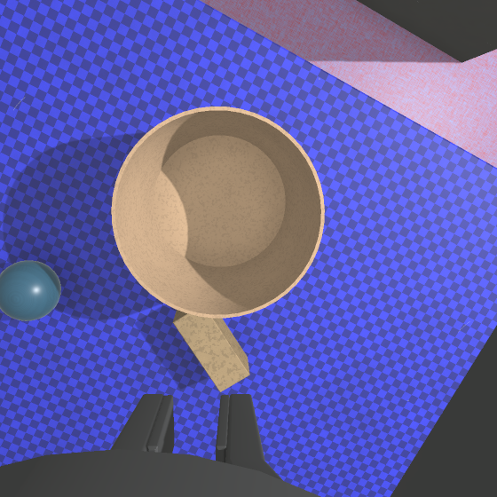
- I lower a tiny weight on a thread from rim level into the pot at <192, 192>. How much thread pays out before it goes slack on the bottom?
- Approximately 13.0 cm
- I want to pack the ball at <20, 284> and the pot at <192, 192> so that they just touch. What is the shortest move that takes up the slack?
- Approximately 11.1 cm
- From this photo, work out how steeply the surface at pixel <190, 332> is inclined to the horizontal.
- Approximately 0°
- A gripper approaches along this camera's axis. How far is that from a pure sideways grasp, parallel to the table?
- Approximately 79°
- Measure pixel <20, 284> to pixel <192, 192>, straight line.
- Approximately 20.6 cm
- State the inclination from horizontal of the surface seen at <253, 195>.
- Approximately 0°
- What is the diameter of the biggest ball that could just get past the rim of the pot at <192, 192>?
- Approximately 18.2 cm
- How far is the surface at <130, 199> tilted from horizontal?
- Approximately 85°
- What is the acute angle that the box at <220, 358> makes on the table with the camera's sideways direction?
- Approximately 59°
